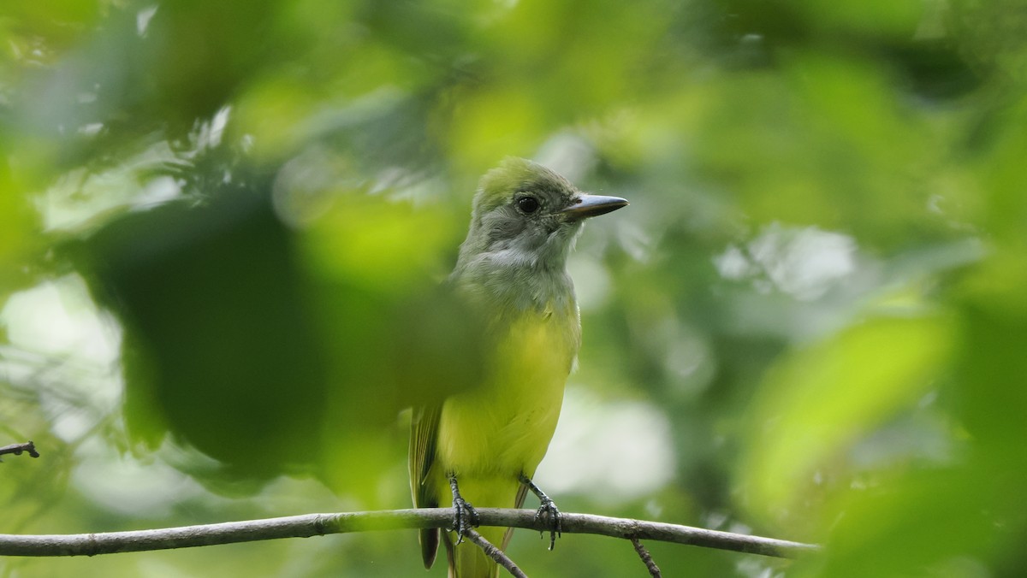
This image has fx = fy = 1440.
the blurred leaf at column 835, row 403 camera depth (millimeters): 361
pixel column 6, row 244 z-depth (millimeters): 353
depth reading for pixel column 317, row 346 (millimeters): 335
